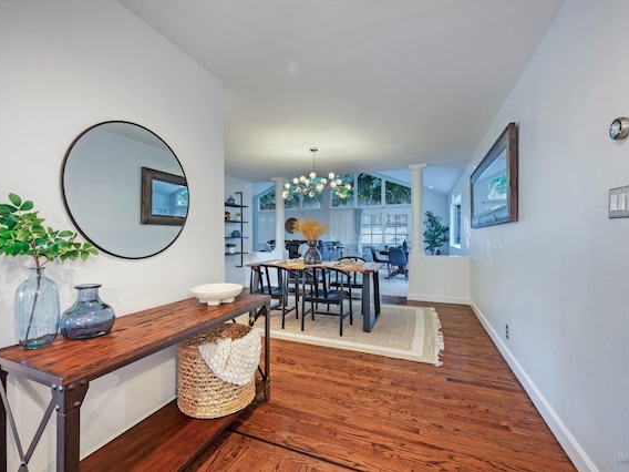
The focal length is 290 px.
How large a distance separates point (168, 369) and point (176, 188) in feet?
3.84

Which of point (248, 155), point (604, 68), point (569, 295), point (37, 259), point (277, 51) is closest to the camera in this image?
point (37, 259)

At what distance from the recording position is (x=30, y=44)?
1173 millimetres

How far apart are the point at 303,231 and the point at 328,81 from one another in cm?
185

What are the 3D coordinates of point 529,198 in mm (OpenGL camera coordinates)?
(1513, 264, -2121)

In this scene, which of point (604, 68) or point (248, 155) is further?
point (248, 155)

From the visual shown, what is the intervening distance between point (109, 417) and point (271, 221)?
968 centimetres

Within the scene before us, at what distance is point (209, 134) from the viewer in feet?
7.21

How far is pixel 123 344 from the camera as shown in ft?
3.69

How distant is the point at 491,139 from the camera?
3395mm

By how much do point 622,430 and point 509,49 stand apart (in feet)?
7.13

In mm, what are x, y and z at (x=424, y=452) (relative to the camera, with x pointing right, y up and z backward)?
(568, -1123, -1539)

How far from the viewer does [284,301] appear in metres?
3.62

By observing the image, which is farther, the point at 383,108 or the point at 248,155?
the point at 248,155

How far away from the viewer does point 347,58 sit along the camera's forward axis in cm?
206

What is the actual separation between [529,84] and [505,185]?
0.80 m

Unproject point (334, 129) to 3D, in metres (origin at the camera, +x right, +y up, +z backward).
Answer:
(0.23, 1.27, -3.46)

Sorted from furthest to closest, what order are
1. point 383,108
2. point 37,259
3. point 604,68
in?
point 383,108 > point 604,68 > point 37,259

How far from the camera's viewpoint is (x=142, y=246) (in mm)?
1651

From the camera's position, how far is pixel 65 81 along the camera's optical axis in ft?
4.24

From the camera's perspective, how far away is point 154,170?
1.72 meters

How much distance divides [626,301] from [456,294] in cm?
396
